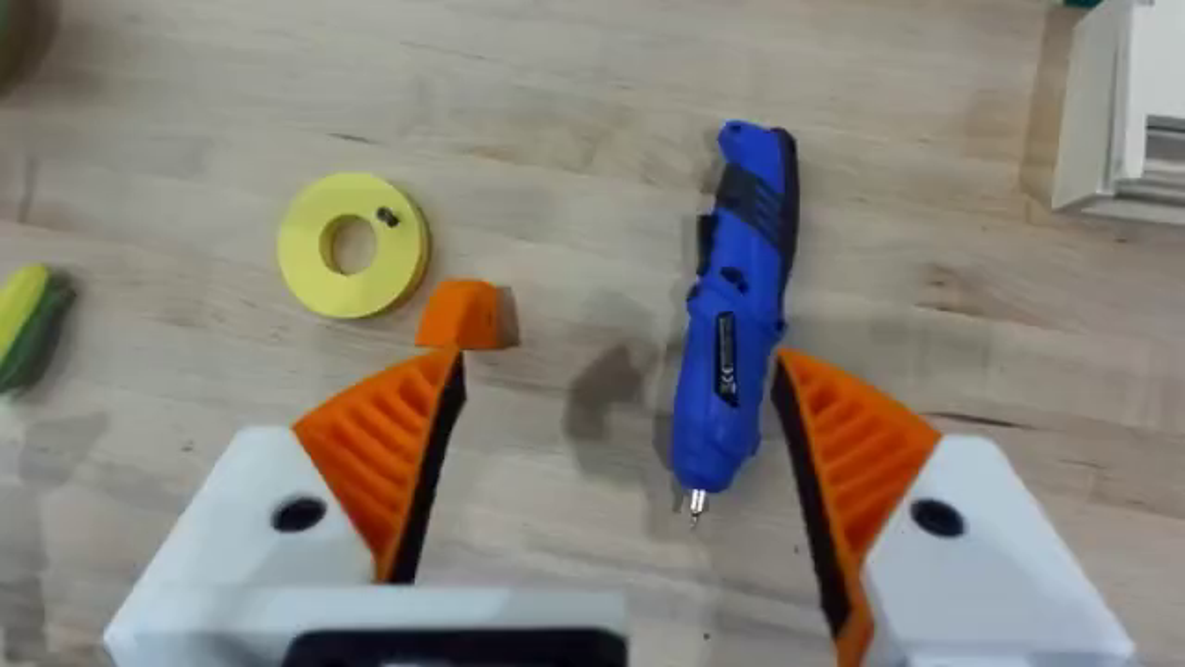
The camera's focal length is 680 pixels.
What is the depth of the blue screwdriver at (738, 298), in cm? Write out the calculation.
True size ≈ 19.8 cm
Edge pixels: (711, 492), (762, 128)
Apparent size = √((762 - 711)² + (492 - 128)²) = 368 px
Depth = focal length × true size / apparent size = 680 × 19.8 / 368 = 36.6 cm
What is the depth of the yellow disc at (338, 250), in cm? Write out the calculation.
True size ≈ 9.2 cm
Edge pixels: (284, 278), (418, 211)
Apparent size = √((418 - 284)² + (278 - 211)²) = 150 px
Depth = focal length × true size / apparent size = 680 × 9.2 / 150 = 41.7 cm
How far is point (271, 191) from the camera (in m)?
0.431
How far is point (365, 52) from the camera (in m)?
0.431
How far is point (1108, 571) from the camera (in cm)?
37.3
